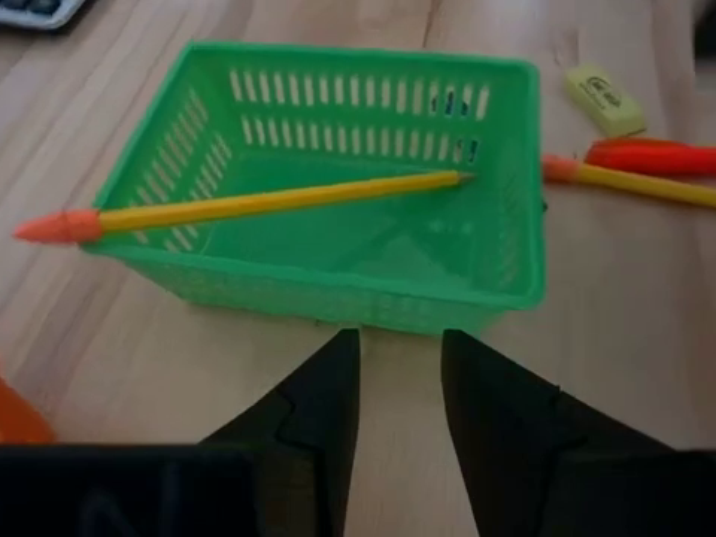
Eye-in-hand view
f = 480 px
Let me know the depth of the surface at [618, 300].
Approximately 7.9 in
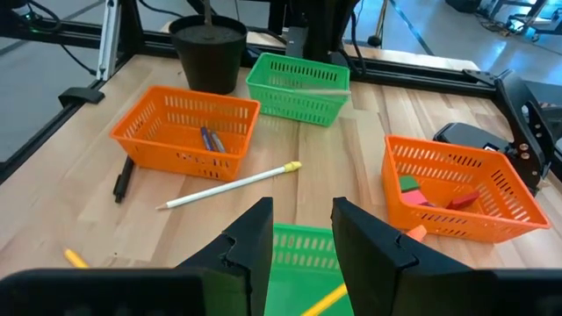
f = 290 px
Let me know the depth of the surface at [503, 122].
Approximately 20.3 in
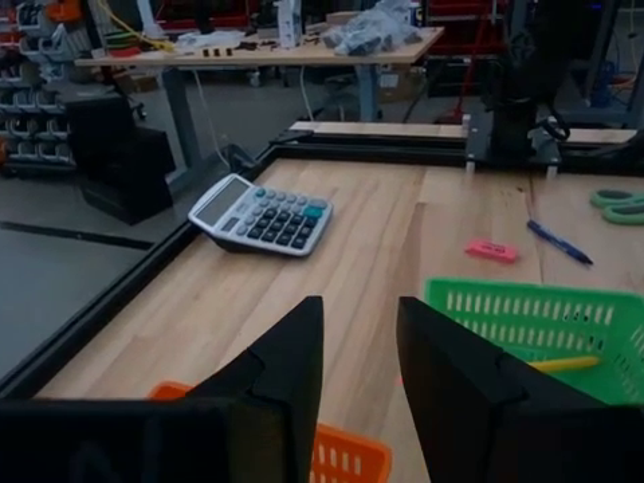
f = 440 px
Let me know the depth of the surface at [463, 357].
Approximately 2.8 in
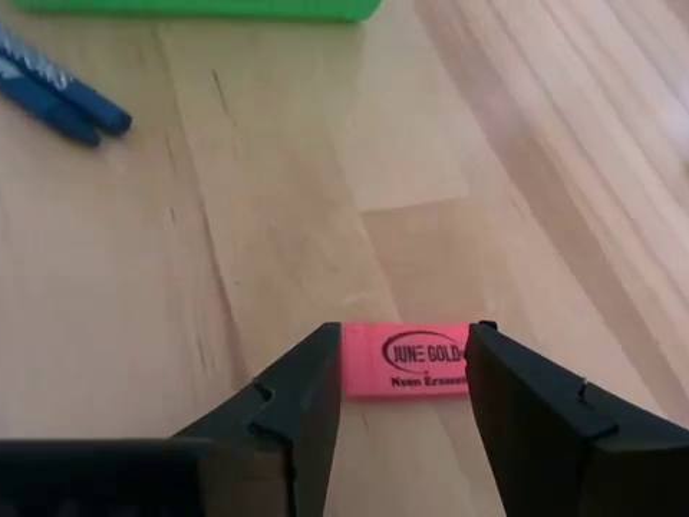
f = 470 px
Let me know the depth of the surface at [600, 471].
Approximately 2.2 in
